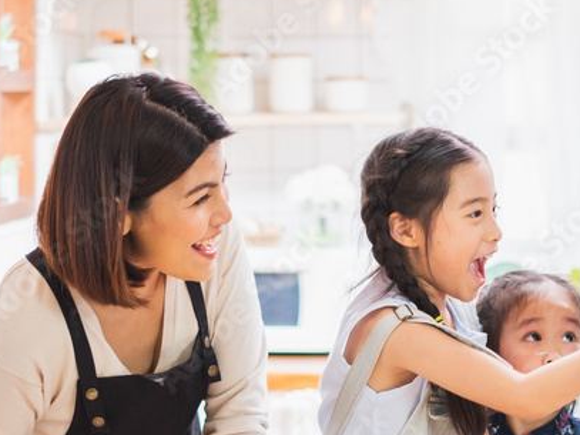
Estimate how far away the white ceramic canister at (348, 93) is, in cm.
403.9
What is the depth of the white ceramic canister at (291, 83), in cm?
403.1
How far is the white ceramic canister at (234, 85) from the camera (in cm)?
401.2
